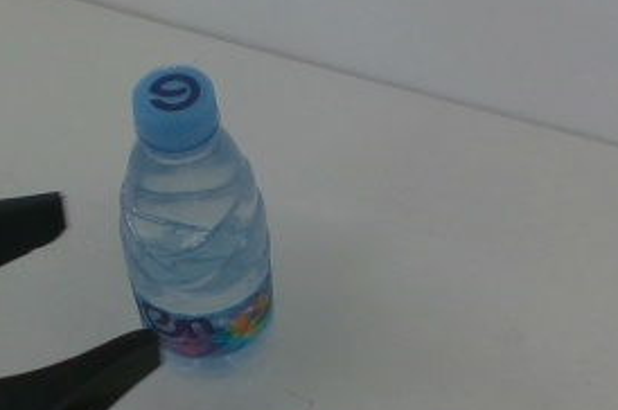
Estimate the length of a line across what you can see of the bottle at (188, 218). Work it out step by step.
Real size ~ 6.1 cm
Endpoints: (120, 230), (262, 206)
Size in pixels = sqrt((262 - 120)**2 + (230 - 206)**2) = 144 px
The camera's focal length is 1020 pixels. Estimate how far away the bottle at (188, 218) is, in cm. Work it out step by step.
Distance = focal length * real size / size in pixels = 1020 * 6.1 / 144 = 43.2 cm
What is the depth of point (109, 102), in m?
0.624
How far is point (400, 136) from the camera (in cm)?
59.3
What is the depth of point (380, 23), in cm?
60.4
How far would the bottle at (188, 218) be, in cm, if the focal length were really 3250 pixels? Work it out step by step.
Distance = focal length * real size / size in pixels = 3250 * 6.1 / 144 = 137.7 cm
